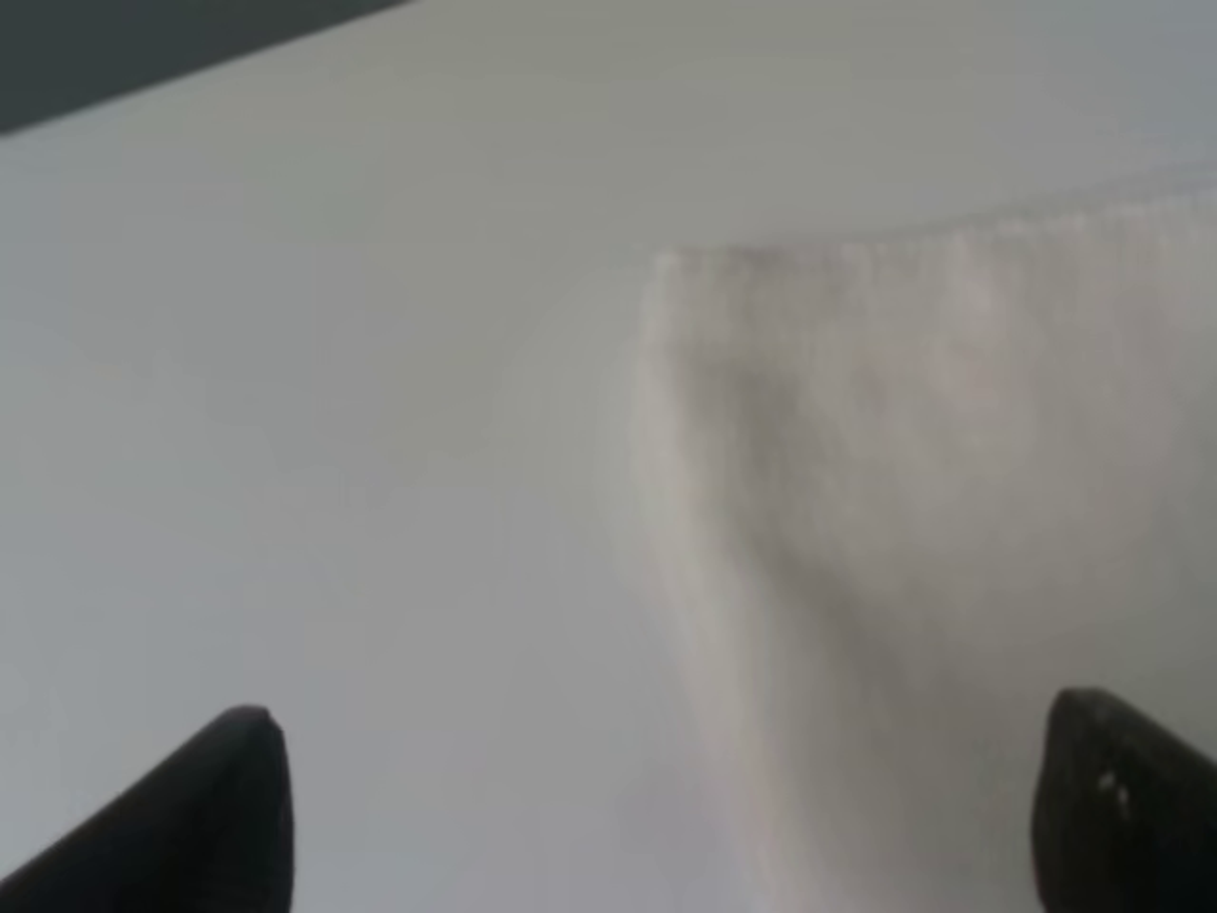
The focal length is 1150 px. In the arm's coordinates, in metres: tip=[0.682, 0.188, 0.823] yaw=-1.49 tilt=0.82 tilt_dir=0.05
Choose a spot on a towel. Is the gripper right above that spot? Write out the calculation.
Towel: pixel (927, 451)
Going straight down, the gripper lands at: (620, 834)
Error right in the picture ≈ 0.060 m
Error up in the picture ≈ 0.070 m
Picture right, in the arm's axes = (cos(yaw), sin(yaw)) = (cos(-1.49), sin(-1.49)) = (0.081, -0.997)
Picture up, in the arm's axes = (-sin(yaw), cos(yaw)) = (0.997, 0.081)
Move = error right · picture right + error up · picture up = 0.060 · (0.081, -0.997) + 0.070 · (0.997, 0.081) = (0.075, -0.054) m
Goal = tip + move = (0.682, 0.188) + (0.075, -0.054) = (0.757, 0.134) m
Length of the move = √(0.075² + (-0.054)²) = 0.092 m
Lined up (within 0.02 m)? 0.092 ≥ 0.02, so no
